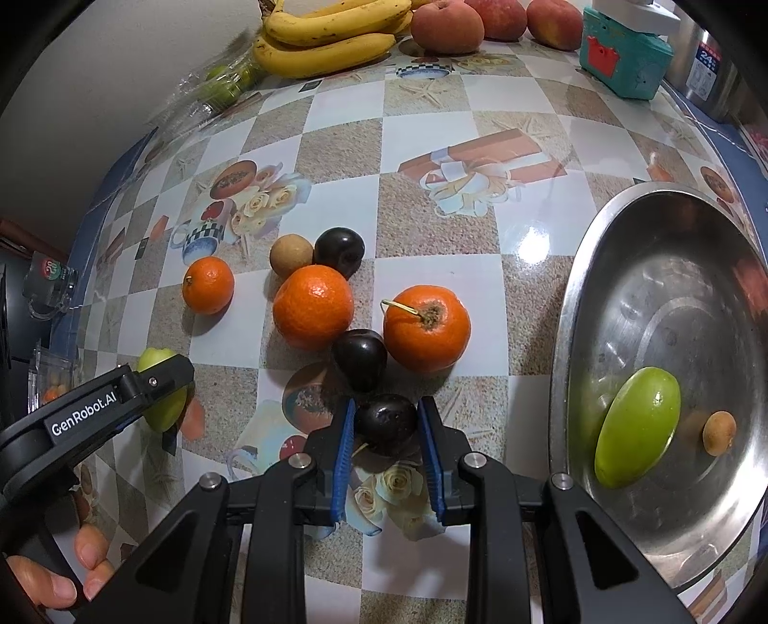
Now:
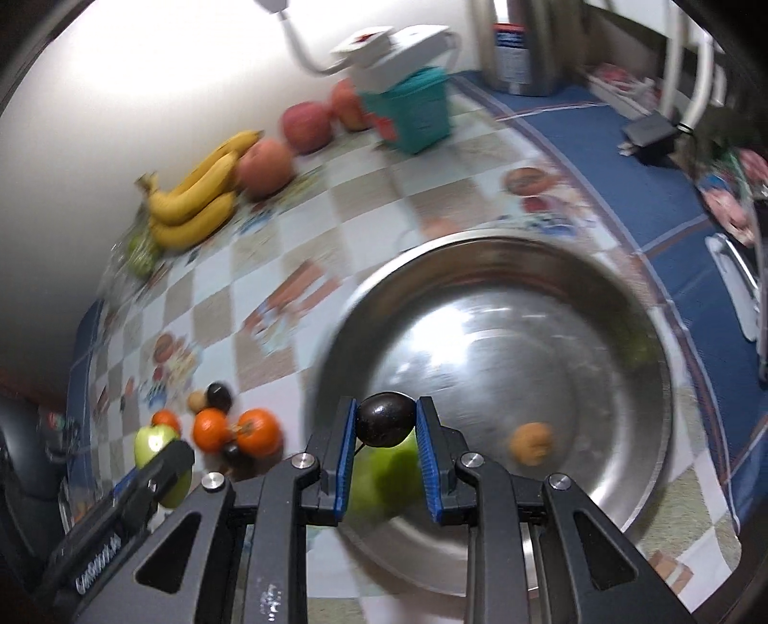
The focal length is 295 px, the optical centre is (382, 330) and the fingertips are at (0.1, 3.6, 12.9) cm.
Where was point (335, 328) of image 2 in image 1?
[605, 224]
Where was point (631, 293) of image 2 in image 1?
out of view
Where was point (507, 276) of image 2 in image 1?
[718, 259]
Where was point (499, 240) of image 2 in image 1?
[728, 223]
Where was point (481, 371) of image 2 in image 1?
[692, 340]
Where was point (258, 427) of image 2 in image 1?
[445, 318]
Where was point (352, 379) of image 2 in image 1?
[597, 292]
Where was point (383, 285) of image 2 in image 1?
[645, 202]
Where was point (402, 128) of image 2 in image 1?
[622, 68]
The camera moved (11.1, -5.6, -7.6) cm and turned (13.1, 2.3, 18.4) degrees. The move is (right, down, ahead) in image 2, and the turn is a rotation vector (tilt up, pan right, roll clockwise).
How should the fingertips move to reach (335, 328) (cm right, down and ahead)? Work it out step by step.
Match in image 1: (605, 224)
Lens distortion: too large to triangulate
Depth ≈ 19.0 cm
Right of the camera = (x - centre x) × depth / focal length = (335 - 382) × 19.0 / 295 = -3.0 cm
Down from the camera = (y - centre y) × depth / focal length = (328 - 330) × 19.0 / 295 = -0.1 cm
Offset = (right, down, depth) - fingertips = (-3.0, -0.1, 19.0) - (0.1, 3.6, 12.9) = (-3.1, -3.7, 6.1) cm
Between the fingers? no
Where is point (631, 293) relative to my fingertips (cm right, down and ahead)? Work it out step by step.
Match in image 1: out of view, so can't triangulate
Depth ≈ 13.6 cm
Right of the camera ≈ 15.8 cm
Down from the camera ≈ -2.4 cm
Offset = (right, down, depth) - fingertips = (15.8, -2.4, 13.6) - (0.1, 3.6, 12.9) = (15.7, -6.0, 0.7) cm
Between the fingers? no
